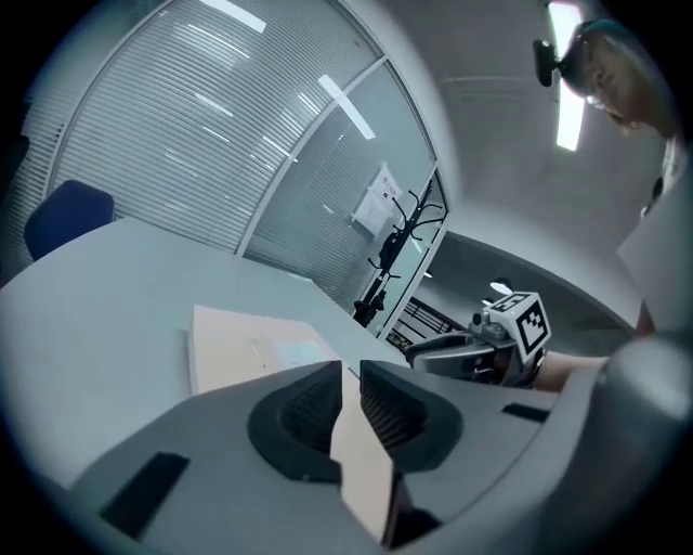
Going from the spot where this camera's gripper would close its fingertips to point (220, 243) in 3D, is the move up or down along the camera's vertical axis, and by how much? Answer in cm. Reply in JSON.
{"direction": "up", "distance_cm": 21.5}

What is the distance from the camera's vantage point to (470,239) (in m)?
1.908

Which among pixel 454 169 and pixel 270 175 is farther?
pixel 454 169

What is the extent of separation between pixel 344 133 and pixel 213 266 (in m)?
0.965

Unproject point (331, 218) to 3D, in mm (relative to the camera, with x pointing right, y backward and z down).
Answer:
(-90, -992, -372)

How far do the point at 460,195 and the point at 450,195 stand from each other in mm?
406

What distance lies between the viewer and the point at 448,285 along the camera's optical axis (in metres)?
4.332

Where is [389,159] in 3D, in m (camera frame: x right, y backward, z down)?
(0.319, -1.035, -0.870)

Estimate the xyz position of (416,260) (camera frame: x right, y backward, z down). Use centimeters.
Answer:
(94.3, -208.7, -22.4)

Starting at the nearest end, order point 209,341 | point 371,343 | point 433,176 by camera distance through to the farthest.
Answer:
1. point 209,341
2. point 371,343
3. point 433,176

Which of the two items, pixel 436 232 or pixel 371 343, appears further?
pixel 436 232

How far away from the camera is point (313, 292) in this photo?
845mm

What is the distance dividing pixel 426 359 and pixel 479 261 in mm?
4839

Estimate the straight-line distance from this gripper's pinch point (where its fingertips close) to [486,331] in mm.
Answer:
200

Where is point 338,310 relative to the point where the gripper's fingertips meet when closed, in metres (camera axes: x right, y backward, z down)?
(-0.046, -0.664, 0.107)

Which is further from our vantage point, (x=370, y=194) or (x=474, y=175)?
(x=474, y=175)

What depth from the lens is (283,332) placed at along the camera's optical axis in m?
0.287

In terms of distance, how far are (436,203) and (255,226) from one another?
203.7 centimetres

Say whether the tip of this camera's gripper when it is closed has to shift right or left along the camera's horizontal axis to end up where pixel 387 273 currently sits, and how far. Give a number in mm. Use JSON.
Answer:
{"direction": "right", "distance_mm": 278}

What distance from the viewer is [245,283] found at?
517mm

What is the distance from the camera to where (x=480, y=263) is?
3616 mm

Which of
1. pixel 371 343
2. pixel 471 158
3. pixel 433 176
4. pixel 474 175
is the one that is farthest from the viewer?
pixel 474 175

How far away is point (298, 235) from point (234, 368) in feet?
2.764

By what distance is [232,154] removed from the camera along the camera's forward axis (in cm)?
52.3

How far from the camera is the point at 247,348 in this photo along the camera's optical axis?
20.0cm

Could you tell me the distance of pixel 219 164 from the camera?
51.0 cm

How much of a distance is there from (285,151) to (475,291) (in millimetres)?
5006
